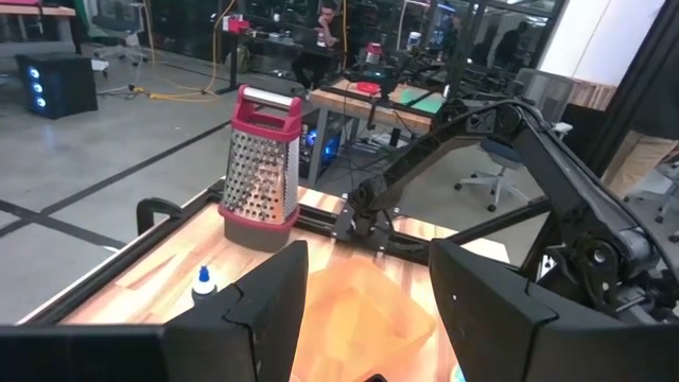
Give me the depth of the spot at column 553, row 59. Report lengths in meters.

3.889

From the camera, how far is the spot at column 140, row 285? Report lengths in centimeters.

57.7

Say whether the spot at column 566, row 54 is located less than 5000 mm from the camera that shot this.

yep

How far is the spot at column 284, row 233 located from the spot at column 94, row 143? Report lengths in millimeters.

3110

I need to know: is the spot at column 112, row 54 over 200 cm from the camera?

yep

